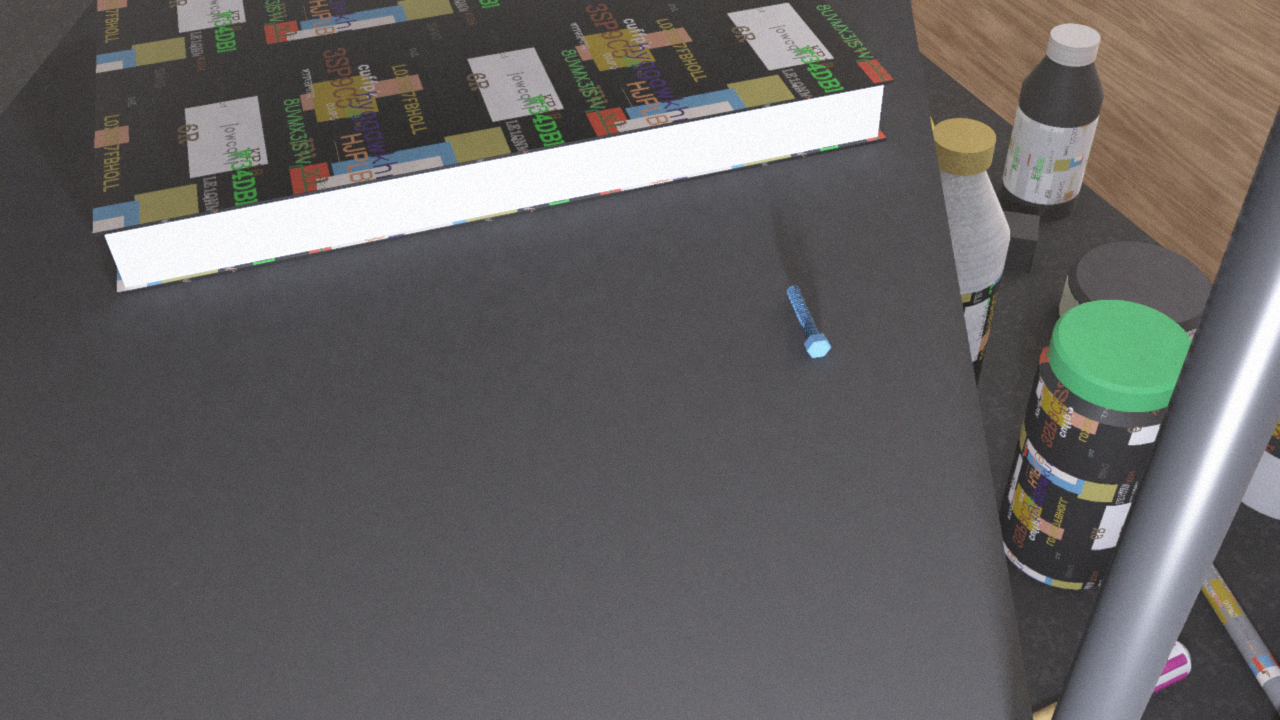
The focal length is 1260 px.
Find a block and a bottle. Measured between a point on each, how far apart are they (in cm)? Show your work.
Block: pixel (1021, 241), depth ≈ 79.9 cm
Bottle: pixel (1054, 127), depth ≈ 80.3 cm
Offset in the image plane ≈ 7.6 cm
Depth offset = 80.3 − 79.9 = 0.4 cm
Distance = √(offset in the image plane² + depth offset²) = √(7.6² + 0.4²) = 7.6 cm
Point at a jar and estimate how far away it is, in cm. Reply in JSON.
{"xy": [1088, 438], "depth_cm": 55.8}
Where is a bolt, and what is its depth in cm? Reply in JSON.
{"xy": [812, 334], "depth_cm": 27.6}
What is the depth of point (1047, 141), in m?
0.81
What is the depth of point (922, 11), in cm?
154.6
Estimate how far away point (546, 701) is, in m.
0.22
